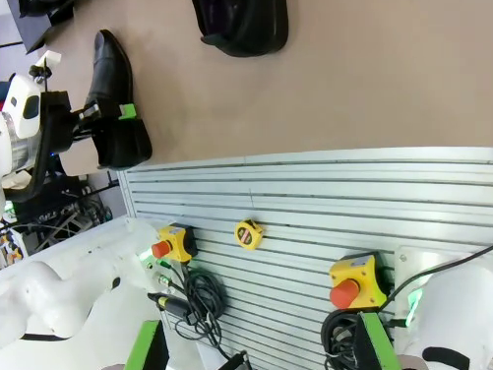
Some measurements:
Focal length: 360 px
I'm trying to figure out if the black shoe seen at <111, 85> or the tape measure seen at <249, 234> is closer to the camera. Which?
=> black shoe
